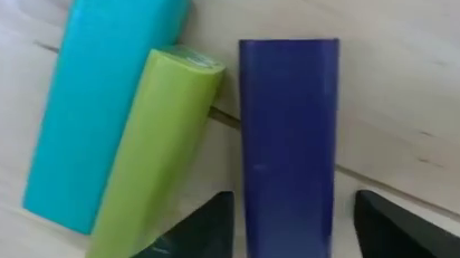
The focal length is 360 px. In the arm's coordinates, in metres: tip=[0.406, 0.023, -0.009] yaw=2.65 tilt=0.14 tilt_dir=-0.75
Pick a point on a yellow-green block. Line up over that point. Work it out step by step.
Yellow-green block: at (180, 78)
Going straight down, the gripper lands at: (304, 209)
Offset right in the image ≈ -0.028 m
Offset up in the image ≈ 0.041 m
Image right, in the arm's axes = (cos(yaw), sin(yaw)) = (cos(2.65), sin(2.65)) = (-0.882, 0.472)
Image up, in the arm's axes = (-sin(yaw), cos(yaw)) = (-0.472, -0.882)
Move = offset right × image right + offset up × image up = -0.028 × (-0.882, 0.472) + 0.041 × (-0.472, -0.882) = (0.005, -0.049) m
Target = tip + move = (0.406, 0.023) + (0.005, -0.049) = (0.411, -0.026) m
Length of the move = √(0.005² + (-0.049)²) = 0.049 m
Already lined up (within 0.02 m)? 0.049 ≥ 0.02, so no
